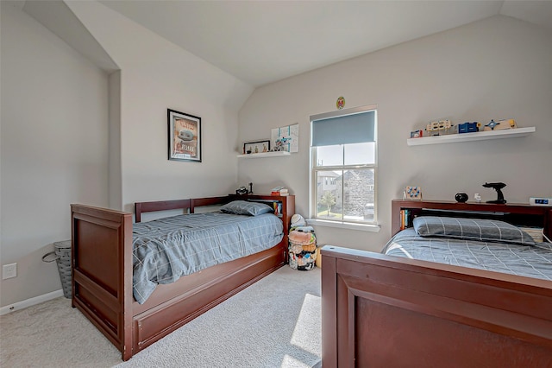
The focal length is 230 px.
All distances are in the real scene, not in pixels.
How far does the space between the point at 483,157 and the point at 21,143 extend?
177 inches

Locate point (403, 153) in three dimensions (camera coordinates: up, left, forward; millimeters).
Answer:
(364, -1511, 2705)

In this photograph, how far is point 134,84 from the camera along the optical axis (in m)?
2.71

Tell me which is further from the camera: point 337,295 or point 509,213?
point 509,213

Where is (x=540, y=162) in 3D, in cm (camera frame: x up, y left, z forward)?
(19, -242, 209)

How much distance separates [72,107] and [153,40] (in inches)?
45.1

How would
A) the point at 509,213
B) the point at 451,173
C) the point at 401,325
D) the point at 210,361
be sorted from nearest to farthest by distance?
the point at 401,325 < the point at 210,361 < the point at 509,213 < the point at 451,173

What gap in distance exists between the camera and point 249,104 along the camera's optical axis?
13.3ft

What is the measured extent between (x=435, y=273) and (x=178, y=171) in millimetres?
3187

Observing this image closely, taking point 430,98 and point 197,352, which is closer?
point 197,352

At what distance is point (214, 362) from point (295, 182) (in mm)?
2470

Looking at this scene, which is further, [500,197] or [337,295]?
[500,197]

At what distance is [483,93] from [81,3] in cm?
393

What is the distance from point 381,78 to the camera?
9.34ft

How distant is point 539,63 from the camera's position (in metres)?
2.10

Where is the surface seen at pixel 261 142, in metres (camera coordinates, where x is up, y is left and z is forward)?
(0.70, 0.24, 3.87)

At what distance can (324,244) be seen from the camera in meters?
3.30

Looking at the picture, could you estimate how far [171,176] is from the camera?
124 inches

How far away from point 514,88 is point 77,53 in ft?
14.8

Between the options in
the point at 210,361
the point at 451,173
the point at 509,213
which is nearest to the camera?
the point at 210,361

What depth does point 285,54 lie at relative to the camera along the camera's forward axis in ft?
9.70

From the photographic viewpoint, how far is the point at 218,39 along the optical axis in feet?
8.73

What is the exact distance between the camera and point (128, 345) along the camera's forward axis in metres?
1.50
